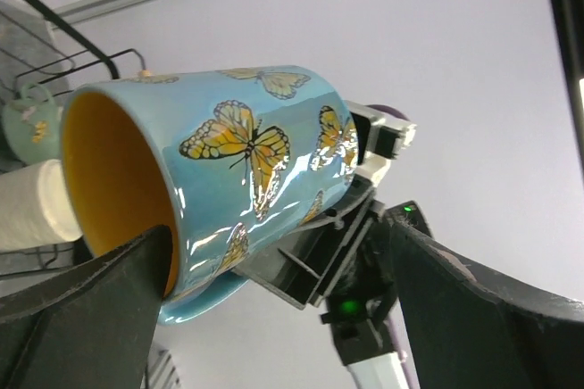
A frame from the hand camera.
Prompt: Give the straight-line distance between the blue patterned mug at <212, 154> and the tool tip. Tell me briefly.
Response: 1.7in in a straight line.

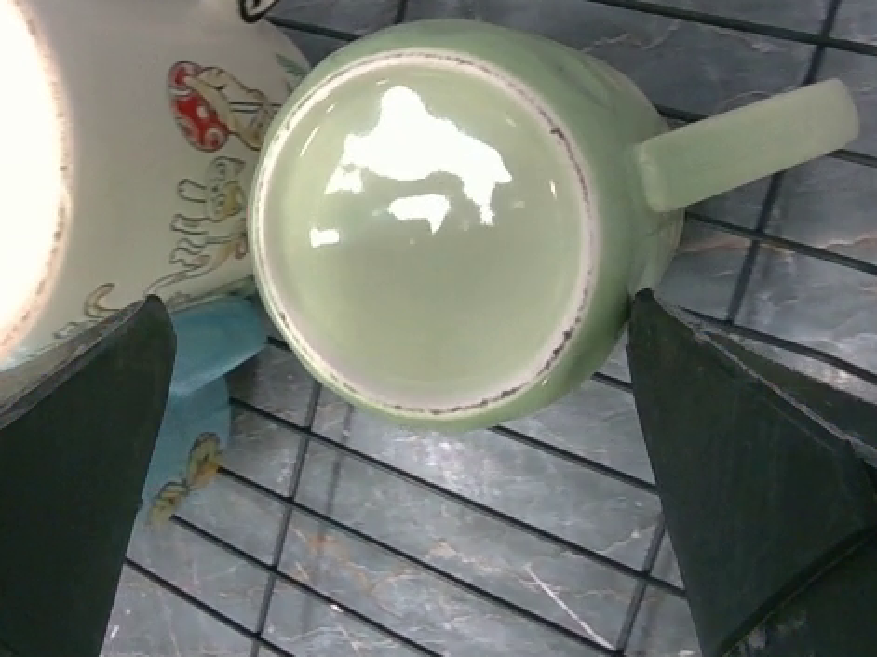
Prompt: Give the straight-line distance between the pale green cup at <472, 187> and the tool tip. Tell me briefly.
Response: 1.2in in a straight line.

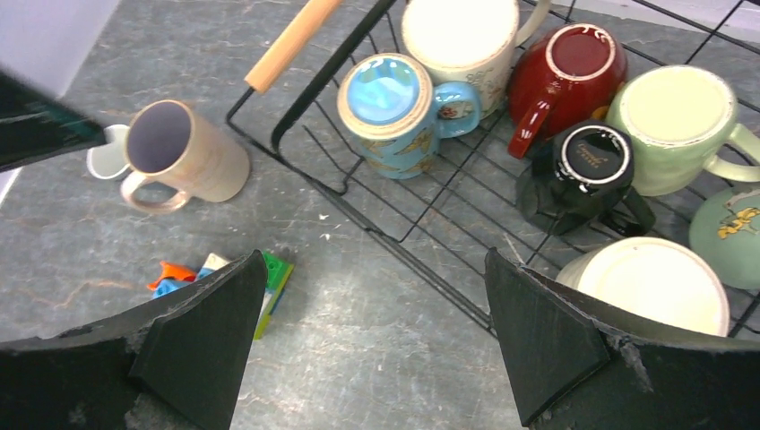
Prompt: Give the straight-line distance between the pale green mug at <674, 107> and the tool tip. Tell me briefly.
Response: 11.5in in a straight line.

